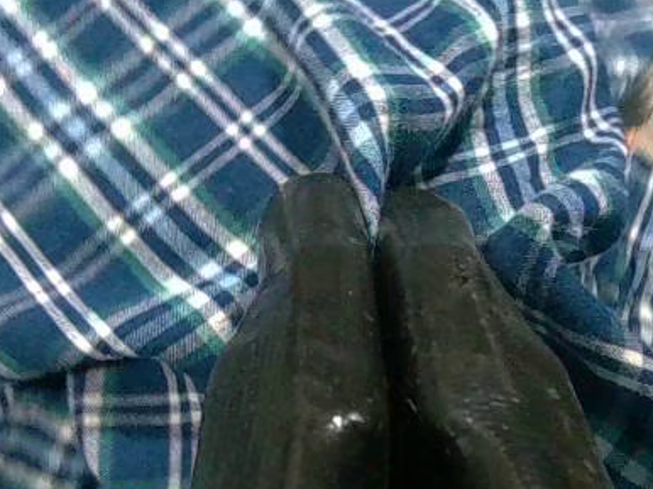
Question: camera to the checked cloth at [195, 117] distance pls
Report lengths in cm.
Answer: Approx. 12 centimetres

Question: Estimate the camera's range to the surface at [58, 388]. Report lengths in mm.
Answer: Approx. 124 millimetres

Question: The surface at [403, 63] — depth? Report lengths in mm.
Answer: Approx. 112 millimetres

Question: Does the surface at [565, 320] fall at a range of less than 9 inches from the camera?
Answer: Yes

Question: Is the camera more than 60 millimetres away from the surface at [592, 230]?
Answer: Yes

